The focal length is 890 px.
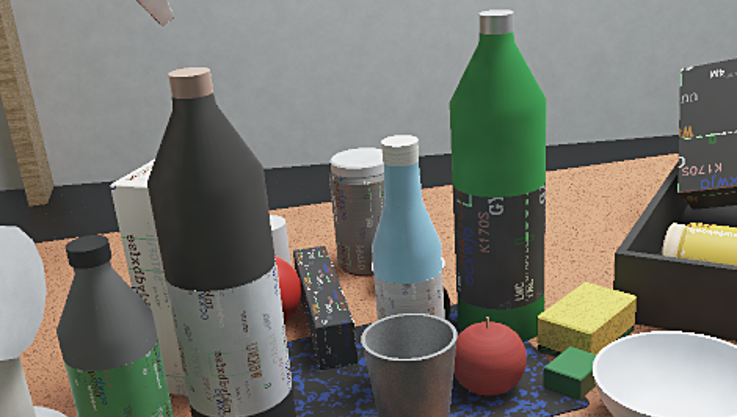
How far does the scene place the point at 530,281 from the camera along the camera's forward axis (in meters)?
0.85

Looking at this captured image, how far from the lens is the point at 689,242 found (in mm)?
890

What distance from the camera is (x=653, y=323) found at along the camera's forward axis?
2.886 feet

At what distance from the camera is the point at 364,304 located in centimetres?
97.5

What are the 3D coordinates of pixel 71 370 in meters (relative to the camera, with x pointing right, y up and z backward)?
(-0.216, -0.118, -0.647)

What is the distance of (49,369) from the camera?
2.940ft

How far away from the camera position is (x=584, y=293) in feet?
2.87

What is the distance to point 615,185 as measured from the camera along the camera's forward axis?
125.7 cm

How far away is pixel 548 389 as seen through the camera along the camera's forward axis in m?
0.79

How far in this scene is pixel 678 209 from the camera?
1.10 metres
